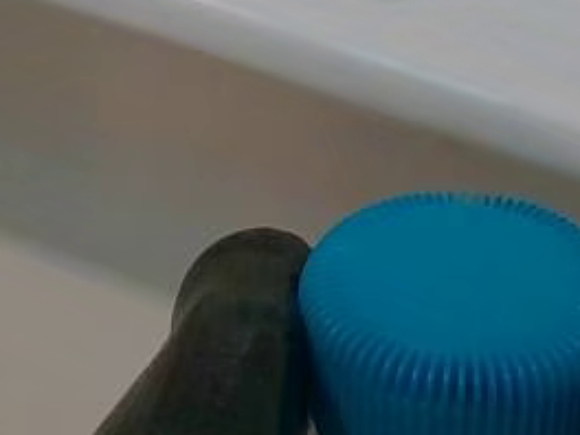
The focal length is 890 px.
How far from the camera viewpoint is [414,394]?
7.1cm

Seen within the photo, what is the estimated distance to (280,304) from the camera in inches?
3.04

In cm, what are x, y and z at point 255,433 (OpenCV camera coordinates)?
(-0.2, 1.6, 6.4)

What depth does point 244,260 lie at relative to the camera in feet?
0.278

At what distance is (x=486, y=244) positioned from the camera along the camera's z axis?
0.082 m

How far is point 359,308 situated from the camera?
0.076m

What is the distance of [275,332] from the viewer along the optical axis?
0.074 m

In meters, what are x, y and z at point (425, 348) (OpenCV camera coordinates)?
(0.011, 0.011, 0.072)

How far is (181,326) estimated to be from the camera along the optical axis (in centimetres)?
7.6

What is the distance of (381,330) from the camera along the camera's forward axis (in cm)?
7.4

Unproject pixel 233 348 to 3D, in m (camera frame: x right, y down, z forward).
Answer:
(-0.004, 0.011, 0.071)

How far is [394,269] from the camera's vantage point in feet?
0.264
